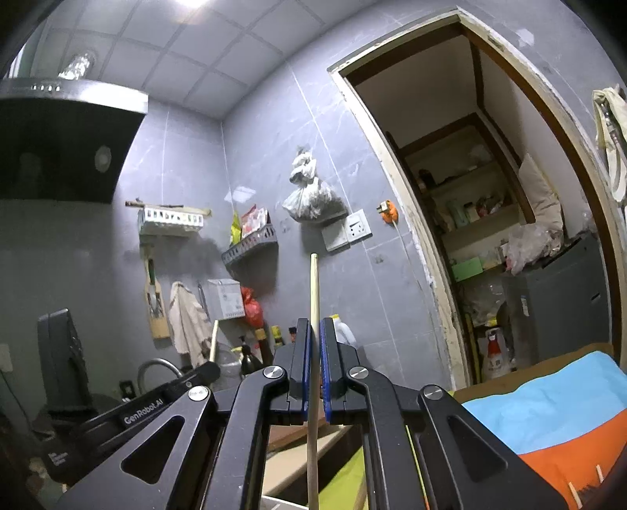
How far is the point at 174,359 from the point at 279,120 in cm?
109.7

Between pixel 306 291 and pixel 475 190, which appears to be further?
pixel 475 190

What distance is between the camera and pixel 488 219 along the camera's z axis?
150.8 cm

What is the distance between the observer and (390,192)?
0.712m

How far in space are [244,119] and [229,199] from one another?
1.571 feet

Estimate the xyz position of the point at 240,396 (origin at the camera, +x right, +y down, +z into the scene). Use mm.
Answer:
(-22, 41, 64)

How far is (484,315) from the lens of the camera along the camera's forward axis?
1.463m

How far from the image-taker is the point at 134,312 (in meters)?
0.634

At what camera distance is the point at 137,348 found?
0.598m

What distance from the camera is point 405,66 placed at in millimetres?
1121

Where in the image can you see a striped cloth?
[548, 412]

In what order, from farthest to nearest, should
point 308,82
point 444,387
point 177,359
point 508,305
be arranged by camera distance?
1. point 508,305
2. point 308,82
3. point 177,359
4. point 444,387

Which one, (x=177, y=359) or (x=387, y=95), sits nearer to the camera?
(x=177, y=359)

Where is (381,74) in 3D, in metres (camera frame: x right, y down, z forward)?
(0.458, -1.226, 1.173)

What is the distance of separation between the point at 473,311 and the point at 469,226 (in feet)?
2.176

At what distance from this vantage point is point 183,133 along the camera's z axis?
1.040 m

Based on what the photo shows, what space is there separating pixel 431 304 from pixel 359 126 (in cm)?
65.4

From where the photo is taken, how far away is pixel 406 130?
173.8cm
